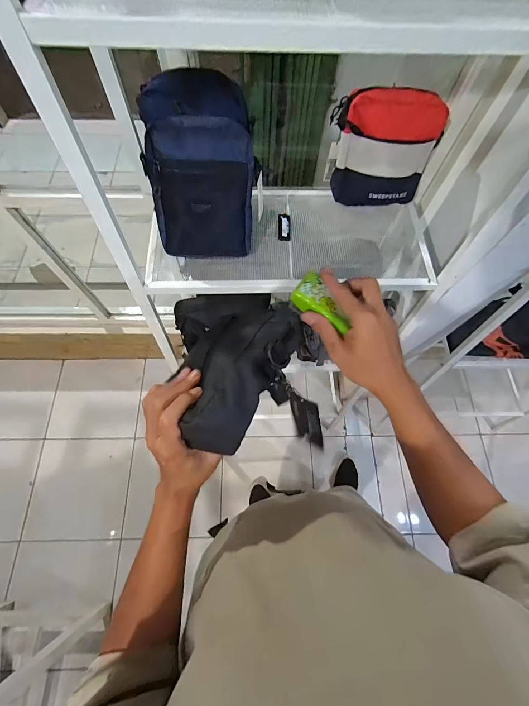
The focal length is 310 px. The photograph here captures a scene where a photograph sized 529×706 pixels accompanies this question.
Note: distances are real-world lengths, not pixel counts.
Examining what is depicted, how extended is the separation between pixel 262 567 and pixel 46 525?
1461 mm

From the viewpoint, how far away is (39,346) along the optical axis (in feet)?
4.917

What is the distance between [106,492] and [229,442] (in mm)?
1434

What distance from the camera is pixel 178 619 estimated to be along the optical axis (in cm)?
37.3

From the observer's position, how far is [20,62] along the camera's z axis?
0.950ft

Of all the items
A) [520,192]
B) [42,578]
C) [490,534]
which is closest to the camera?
[490,534]

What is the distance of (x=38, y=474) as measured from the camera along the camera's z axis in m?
1.366

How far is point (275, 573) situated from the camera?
281 mm

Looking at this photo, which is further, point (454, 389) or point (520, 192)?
point (454, 389)

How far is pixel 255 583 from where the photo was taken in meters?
0.275

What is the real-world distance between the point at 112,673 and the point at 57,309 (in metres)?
1.330

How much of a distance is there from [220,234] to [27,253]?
6.588 feet

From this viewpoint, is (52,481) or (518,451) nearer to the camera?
(52,481)

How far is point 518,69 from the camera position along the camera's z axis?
0.470 meters

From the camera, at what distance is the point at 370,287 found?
0.382 metres

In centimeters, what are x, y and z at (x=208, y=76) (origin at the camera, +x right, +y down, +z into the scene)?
(-8.5, -41.9, 47.8)

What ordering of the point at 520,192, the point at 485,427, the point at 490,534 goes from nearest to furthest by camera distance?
the point at 490,534 < the point at 520,192 < the point at 485,427

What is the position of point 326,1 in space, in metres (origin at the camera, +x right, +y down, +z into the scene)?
(0.058, -0.326, 0.293)

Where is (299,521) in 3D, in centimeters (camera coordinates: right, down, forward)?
(4.0, 19.4, 36.4)

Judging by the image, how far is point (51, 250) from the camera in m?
0.932

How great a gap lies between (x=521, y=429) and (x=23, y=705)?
2.258 m

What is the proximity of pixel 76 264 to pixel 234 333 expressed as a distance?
188.4 cm

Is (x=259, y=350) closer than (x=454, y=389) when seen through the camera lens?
Yes
